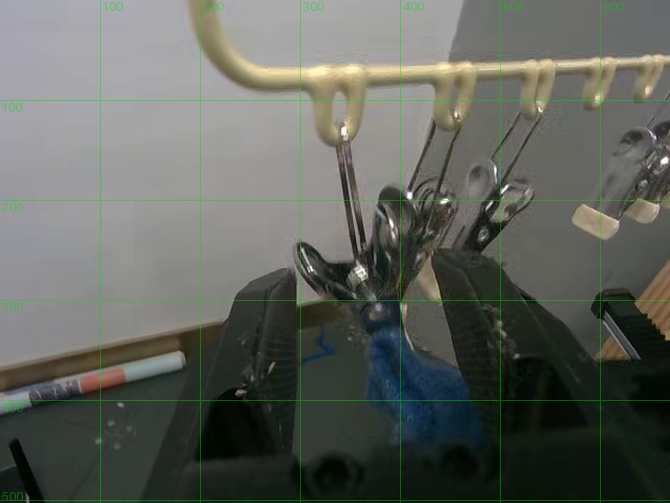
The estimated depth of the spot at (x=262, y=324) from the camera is 0.078 meters.
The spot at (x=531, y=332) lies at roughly 0.070 meters from the camera.
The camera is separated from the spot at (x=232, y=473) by 0.059 meters.
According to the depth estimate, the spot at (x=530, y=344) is 0.068 meters from the camera.
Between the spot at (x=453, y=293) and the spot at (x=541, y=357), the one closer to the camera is the spot at (x=541, y=357).
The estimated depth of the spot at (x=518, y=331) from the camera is 0.071 meters.
